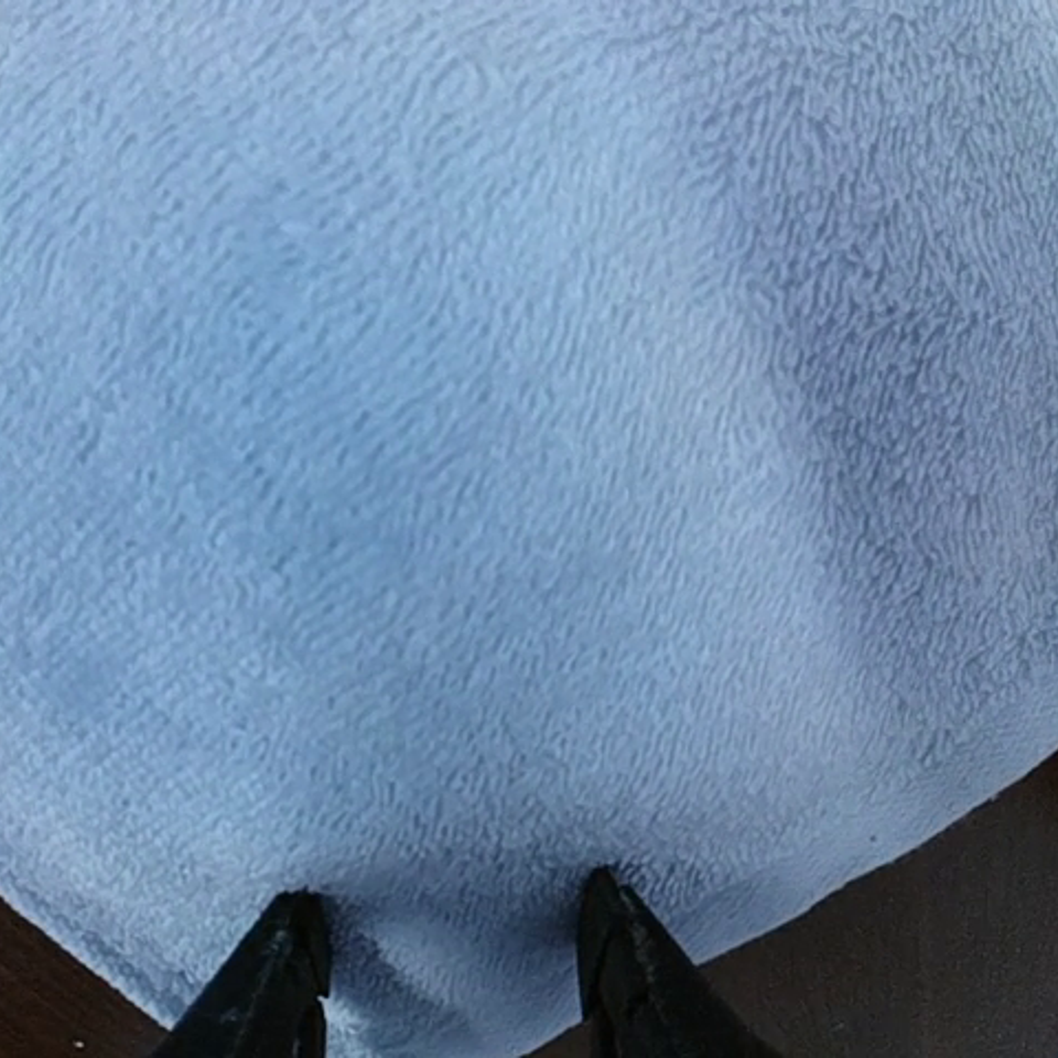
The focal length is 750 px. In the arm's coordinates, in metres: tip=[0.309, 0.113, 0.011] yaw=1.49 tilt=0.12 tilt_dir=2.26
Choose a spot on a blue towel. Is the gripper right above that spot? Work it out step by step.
Blue towel: at (413, 461)
Where the gripper would land: (457, 925)
Offset right in the picture ≈ -0.003 m
Offset up in the picture ≈ 0.064 m
Picture right, in the arm's axes = (cos(yaw), sin(yaw)) = (cos(1.49), sin(1.49)) = (0.081, 0.997)
Picture up, in the arm's axes = (-sin(yaw), cos(yaw)) = (-0.997, 0.081)
Move = offset right * picture right + offset up * picture up = -0.003 * (0.081, 0.997) + 0.064 * (-0.997, 0.081) = (-0.064, 0.002) m
New position = tip + move = (0.309, 0.113) + (-0.064, 0.002) = (0.245, 0.115) m
Length of the move = sqrt((-0.064)^2 + 0.002^2) = 0.064 m
Lined up (within 0.02 m)? 0.064 >= 0.02, so no
